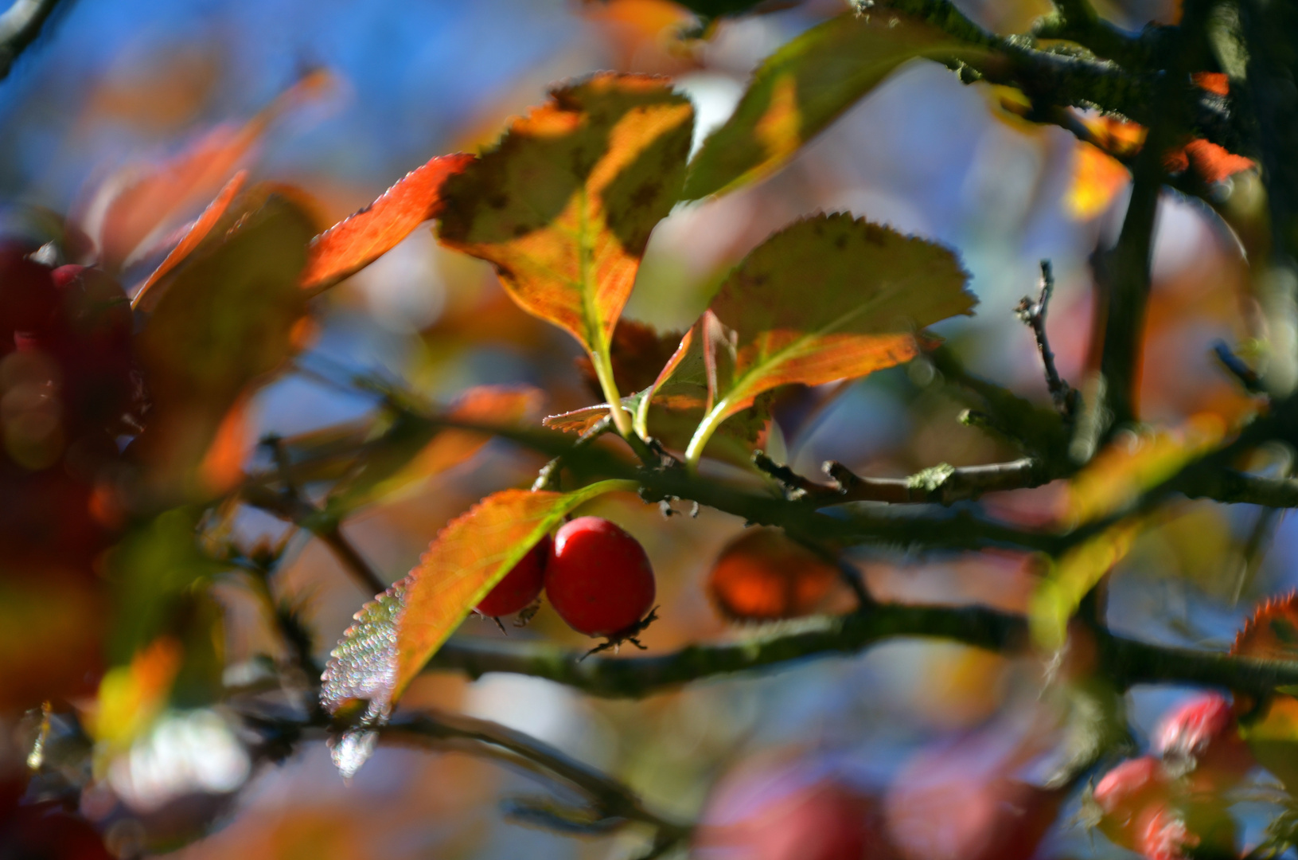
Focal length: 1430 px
The camera's distance to the thin twig at (541, 756) comes out to 18 cm.
The thin twig at (541, 756) and the surface at (872, 334) are 7 cm apart.
The camera depth at the pair of red berry at (582, 578) is 15 cm.
Relative to the camera, the surface at (872, 334) sits at a depth of 14 cm.
The estimated depth of the green leaf at (575, 203) from the camera is 14 cm.
The yellow leaf at (435, 606) has a depth from the camera of 13 cm.
